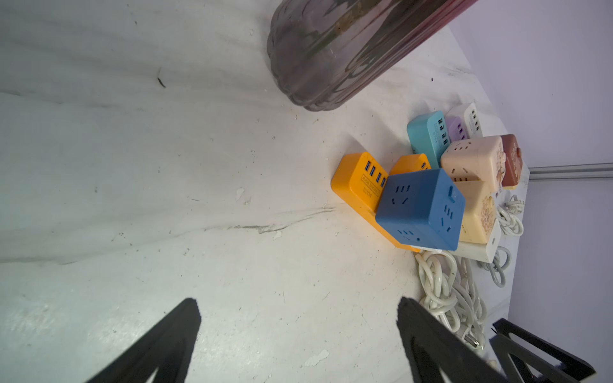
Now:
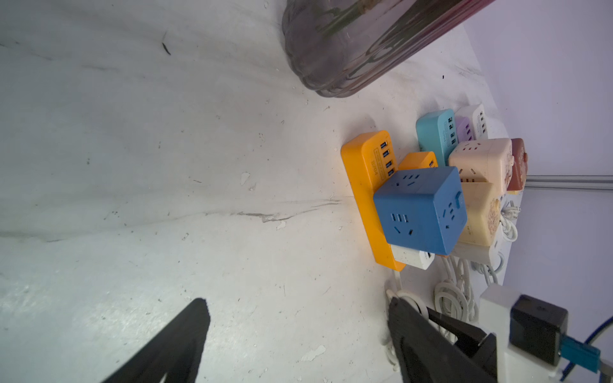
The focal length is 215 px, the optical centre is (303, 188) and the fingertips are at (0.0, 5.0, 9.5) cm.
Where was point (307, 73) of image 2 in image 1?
[294, 90]
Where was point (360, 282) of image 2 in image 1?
[360, 285]
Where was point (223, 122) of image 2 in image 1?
[217, 144]
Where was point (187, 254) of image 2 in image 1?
[189, 268]
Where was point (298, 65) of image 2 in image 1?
[284, 85]
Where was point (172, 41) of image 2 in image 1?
[166, 74]
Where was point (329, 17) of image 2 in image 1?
[310, 39]
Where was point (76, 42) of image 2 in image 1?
[81, 85]
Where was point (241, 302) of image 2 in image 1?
[242, 311]
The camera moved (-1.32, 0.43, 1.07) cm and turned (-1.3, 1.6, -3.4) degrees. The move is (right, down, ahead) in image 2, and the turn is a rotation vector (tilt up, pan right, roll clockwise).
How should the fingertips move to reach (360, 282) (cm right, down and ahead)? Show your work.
In image 1: (360, 285)
Lens distortion: small
Without the rotation = (360, 285) rotated by (1.3, -1.6, 3.4) degrees = (347, 282)
Shift in x = 347 - 360 = -13 px
Pixels from centre = 347 - 303 = 44 px
Depth = (focal length · move right - pixels from centre · move ahead) / shift = (215 · (-1.32) - 44 · 1.07) / (-13) = (-283.8 - 47.08) / (-13) = -330.88 / (-13) = 25.5 cm
Right of the camera ≈ 6.8 cm
Down from the camera ≈ 10.4 cm
From the fingertips = (right, down, depth) - fingertips = (6.8, 10.4, 25.5) - (0.0, 5.0, 9.5) = (6.8, 5.4, 16.0) cm
Would the fingertips close on that exact spot? no
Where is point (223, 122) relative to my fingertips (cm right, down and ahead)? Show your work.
In image 1: (217, 144)
Lens distortion: small, but non-square pixels can throw off triangulation
Depth by eye ≈ 17.1 cm
Right of the camera ≈ -6.3 cm
Down from the camera ≈ -4.9 cm
From the fingertips = (right, down, depth) - fingertips = (-6.3, -4.9, 17.1) - (0.0, 5.0, 9.5) = (-6.3, -9.9, 7.6) cm
Would the fingertips close on that exact spot? no
